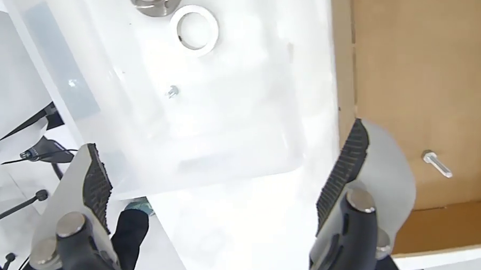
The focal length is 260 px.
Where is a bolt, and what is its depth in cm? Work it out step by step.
Position in the image: (438, 166)
Opposite edges: (422, 152), (452, 174)
Span in the image = sqrt((452 - 422)**2 + (174 - 152)**2) = 37 px
True span ~ 3.7 cm
Depth = focal length * true span / span in the image = 260 * 3.7 / 37 = 26.0 cm
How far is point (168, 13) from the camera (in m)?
0.26
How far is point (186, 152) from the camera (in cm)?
33.6
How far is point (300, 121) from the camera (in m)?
0.30
